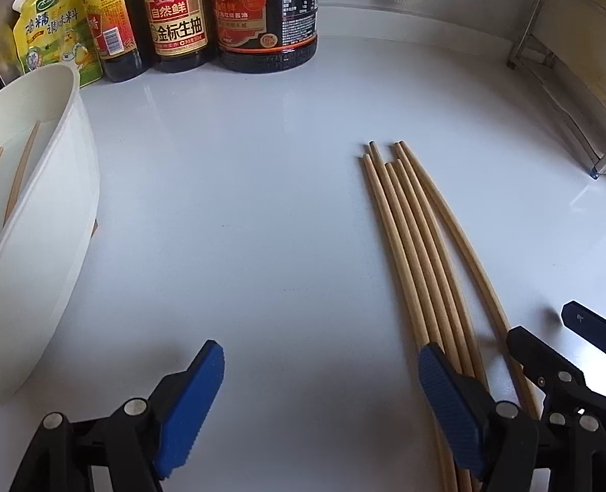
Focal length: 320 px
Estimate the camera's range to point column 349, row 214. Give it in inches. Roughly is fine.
7 in
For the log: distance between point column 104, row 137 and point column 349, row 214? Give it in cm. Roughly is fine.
22 cm
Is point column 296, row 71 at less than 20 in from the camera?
yes
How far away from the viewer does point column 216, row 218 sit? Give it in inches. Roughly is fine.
7 in
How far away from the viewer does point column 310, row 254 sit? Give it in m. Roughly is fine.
0.17 m
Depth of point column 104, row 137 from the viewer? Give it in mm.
226 mm
